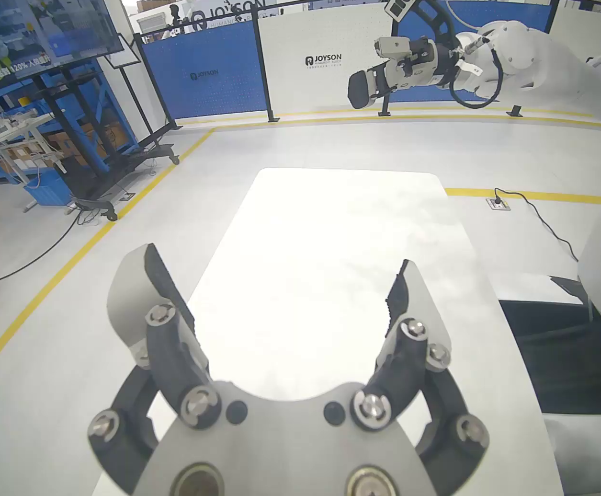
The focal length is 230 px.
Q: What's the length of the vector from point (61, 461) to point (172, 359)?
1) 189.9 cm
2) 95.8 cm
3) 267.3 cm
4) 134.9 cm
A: 4) 134.9 cm
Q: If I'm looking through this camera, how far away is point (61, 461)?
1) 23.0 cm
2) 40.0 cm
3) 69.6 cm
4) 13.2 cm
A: 3) 69.6 cm
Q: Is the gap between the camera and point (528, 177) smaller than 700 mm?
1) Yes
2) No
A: 2) No
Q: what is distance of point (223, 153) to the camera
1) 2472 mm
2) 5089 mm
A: 1) 2472 mm
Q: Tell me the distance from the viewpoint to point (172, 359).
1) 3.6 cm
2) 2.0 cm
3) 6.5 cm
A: 3) 6.5 cm
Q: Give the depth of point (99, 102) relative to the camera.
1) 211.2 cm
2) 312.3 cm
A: 1) 211.2 cm
